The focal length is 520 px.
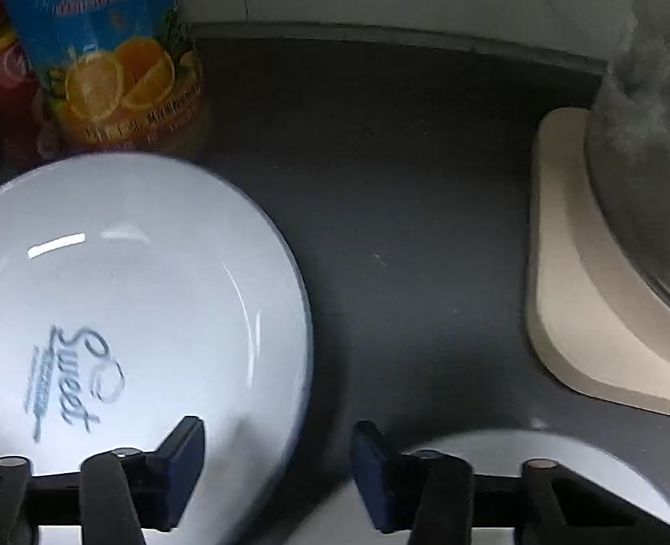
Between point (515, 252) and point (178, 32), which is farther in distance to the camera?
point (515, 252)

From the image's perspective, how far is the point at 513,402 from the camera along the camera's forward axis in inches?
8.10

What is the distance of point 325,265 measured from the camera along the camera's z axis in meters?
0.24

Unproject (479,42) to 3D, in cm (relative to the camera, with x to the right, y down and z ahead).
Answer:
(8.3, -12.8, 26.6)

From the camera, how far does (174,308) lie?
0.689 feet

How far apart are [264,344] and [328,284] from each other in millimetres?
56

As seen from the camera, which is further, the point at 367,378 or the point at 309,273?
the point at 309,273

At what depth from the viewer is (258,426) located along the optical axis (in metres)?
0.17

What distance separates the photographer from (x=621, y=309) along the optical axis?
19.3 centimetres

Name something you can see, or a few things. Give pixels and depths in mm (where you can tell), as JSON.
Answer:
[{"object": "smaller white plate", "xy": [595, 474]}, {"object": "orange juice bottle", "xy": [94, 1], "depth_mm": 166}]

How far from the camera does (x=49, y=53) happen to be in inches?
7.17

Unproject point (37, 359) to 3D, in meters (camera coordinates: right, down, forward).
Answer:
(-0.133, 0.038, 0.205)

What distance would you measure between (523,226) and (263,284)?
0.14 metres

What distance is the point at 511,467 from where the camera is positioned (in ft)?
0.54

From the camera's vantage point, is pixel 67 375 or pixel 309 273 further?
pixel 309 273

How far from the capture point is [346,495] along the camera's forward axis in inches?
6.37

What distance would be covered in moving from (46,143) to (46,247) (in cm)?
7.9

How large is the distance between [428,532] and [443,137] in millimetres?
248
